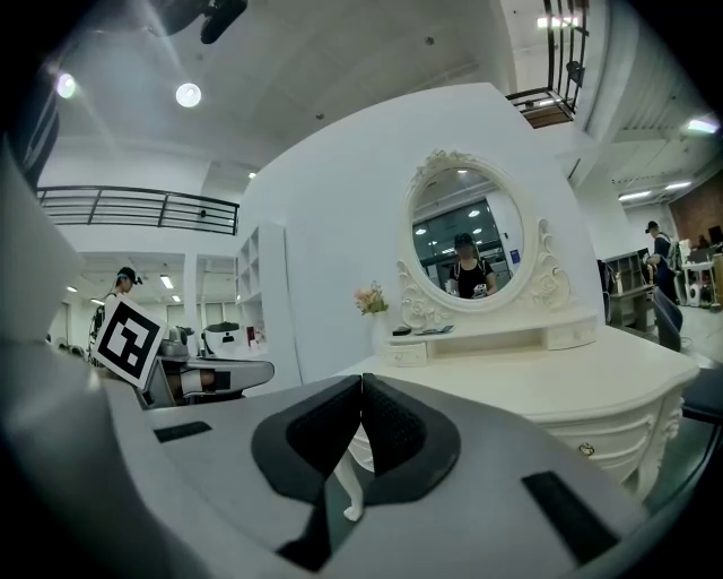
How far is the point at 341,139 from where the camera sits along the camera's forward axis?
103.9 cm

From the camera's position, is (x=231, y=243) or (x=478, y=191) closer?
(x=478, y=191)

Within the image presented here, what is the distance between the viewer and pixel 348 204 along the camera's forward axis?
0.987 metres

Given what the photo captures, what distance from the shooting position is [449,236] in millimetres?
638

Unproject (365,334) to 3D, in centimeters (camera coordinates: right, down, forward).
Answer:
(1.4, 24.5, 92.6)

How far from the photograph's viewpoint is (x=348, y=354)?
3.305 ft

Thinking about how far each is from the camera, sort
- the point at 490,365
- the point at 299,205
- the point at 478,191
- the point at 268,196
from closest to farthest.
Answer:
1. the point at 490,365
2. the point at 478,191
3. the point at 299,205
4. the point at 268,196

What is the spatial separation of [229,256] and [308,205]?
2822mm

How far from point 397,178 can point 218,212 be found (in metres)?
4.207

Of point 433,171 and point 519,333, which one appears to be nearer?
point 519,333

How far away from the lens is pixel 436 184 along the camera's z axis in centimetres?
65.2

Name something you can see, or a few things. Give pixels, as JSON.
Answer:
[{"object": "drawer knob", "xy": [586, 449]}]

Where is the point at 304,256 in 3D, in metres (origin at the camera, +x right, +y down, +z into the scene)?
(-0.455, -0.262, 1.276)

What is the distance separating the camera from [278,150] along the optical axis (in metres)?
2.980

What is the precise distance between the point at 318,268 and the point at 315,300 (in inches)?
8.89

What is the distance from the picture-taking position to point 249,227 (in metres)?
2.240

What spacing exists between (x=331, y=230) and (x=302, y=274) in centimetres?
44.1

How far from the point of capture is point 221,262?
309.2cm
